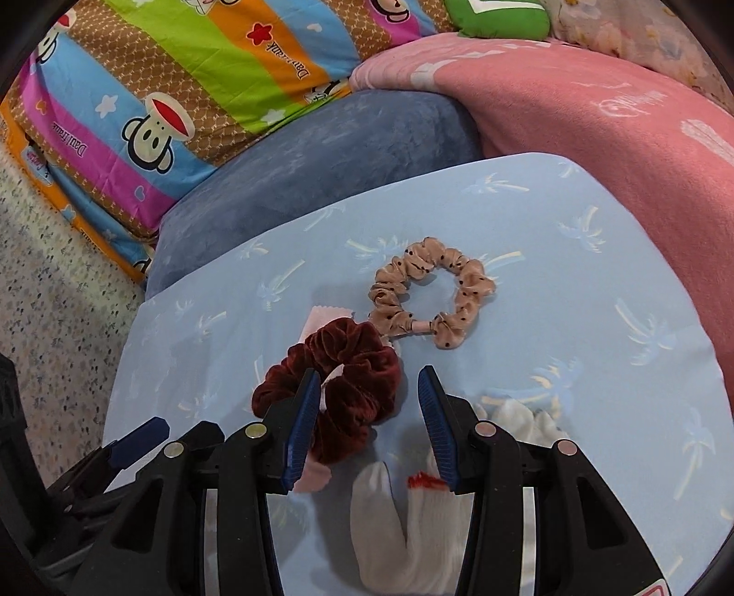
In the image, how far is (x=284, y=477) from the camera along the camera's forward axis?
6.5 centimetres

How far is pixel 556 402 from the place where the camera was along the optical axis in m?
0.12

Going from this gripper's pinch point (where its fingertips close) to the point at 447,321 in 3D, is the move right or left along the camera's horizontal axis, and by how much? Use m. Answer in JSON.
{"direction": "right", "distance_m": 0.042}

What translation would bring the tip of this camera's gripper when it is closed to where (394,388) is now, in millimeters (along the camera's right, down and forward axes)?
(12, 4, 9)

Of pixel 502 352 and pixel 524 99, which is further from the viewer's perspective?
pixel 524 99

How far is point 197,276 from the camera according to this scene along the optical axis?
1.078 ft

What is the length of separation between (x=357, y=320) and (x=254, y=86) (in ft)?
2.34

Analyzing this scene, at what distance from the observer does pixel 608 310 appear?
12.6cm

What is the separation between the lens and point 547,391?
0.399ft

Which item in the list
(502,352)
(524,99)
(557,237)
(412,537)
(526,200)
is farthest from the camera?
(524,99)

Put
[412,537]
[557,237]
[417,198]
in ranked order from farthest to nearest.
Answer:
1. [417,198]
2. [557,237]
3. [412,537]

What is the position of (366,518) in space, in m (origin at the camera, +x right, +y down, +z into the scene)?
(-0.001, 0.099, 0.107)

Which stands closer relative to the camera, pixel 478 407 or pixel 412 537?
pixel 412 537

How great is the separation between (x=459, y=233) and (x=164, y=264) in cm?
49.2

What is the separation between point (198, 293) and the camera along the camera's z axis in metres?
0.30

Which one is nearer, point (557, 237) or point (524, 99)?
point (557, 237)

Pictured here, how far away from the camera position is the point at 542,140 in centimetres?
29.2

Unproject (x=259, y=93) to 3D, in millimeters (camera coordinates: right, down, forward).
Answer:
(-281, -551, 534)

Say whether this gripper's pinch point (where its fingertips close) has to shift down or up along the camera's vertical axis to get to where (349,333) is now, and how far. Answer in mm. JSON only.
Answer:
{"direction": "up", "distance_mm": 23}

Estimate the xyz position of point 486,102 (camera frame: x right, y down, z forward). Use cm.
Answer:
(18.8, -32.9, 33.6)

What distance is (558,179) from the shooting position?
0.20 m

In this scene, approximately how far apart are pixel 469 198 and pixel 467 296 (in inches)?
4.24

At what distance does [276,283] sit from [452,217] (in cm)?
15.9

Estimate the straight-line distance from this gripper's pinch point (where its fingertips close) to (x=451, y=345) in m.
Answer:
0.05

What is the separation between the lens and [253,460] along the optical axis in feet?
0.22

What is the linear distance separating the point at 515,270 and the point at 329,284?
135 millimetres

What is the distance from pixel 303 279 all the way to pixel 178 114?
0.66 meters
